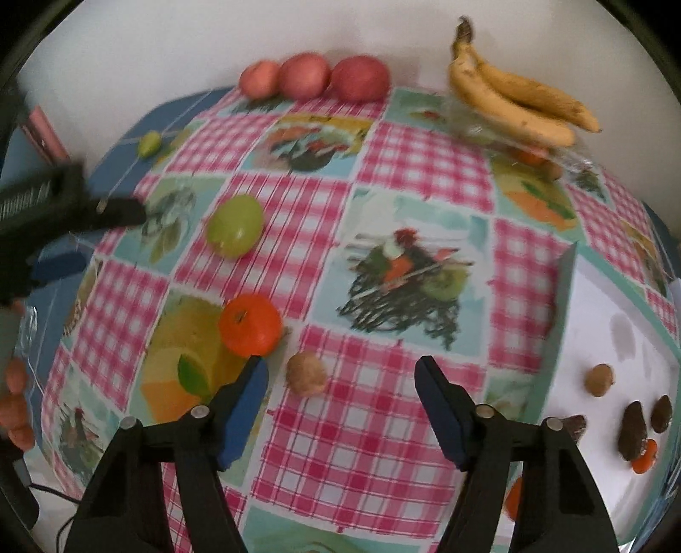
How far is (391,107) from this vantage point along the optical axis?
0.883 feet

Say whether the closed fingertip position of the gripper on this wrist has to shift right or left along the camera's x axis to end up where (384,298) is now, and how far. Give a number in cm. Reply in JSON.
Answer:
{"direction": "right", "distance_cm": 2.8}

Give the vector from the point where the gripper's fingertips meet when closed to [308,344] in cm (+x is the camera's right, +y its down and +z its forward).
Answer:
(-2.0, -0.4, 3.0)

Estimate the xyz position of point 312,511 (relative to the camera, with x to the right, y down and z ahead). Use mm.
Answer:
(-16, 132, 116)

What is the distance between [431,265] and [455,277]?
0.76 inches

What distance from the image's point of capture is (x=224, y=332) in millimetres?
138

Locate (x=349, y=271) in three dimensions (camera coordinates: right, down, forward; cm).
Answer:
(0.7, -1.4, 17.8)

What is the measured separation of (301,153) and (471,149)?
0.181 m

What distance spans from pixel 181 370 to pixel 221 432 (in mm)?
121

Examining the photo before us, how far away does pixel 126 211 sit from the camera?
0.091 metres

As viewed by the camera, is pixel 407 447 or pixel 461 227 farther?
pixel 461 227

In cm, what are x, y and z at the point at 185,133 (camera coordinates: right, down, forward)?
(-22.7, -23.4, 28.2)

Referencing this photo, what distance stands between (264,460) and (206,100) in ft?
1.780

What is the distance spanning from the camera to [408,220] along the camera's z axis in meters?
0.189

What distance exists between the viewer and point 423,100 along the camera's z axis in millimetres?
277

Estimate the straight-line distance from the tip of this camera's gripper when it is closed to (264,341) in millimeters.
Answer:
45

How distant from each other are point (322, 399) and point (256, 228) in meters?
0.122

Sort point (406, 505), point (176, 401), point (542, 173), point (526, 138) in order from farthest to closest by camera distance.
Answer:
1. point (542, 173)
2. point (526, 138)
3. point (176, 401)
4. point (406, 505)

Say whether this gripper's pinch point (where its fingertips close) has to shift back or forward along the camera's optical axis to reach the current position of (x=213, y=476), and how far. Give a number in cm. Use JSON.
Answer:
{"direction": "back", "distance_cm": 8.3}

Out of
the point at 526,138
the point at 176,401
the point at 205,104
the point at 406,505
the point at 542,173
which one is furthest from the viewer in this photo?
the point at 205,104

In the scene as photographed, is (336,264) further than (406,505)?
Yes

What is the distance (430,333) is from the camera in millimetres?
157

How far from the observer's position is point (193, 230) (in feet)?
0.671

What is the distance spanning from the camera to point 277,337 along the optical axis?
0.147 metres

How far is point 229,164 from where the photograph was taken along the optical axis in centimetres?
23.4

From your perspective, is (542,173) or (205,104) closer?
(542,173)

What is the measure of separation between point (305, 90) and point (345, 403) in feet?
1.161
